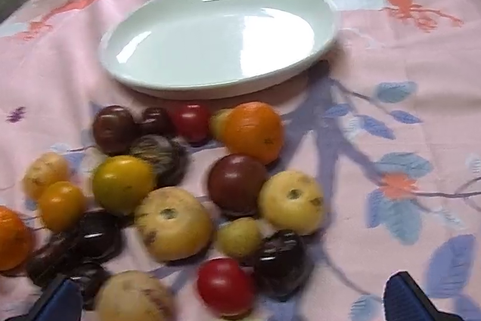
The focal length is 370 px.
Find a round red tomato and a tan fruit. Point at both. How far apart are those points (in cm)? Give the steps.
Round red tomato: at (223, 284), depth ≈ 18.0 cm
Tan fruit: at (289, 198), depth ≈ 20.3 cm
Offset across the image ≈ 5.6 cm
Depth offset = 20.3 − 18.0 = 2.3 cm
Straight-line distance = √(offset across the image² + depth offset²) = √(5.6² + 2.3²) = 6.1 cm
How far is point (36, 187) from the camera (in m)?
0.244
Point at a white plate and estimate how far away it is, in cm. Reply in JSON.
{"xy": [239, 37], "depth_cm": 38.7}
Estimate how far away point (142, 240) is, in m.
0.206
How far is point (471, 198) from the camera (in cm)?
21.0
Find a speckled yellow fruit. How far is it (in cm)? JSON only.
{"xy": [134, 303], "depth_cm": 17.0}
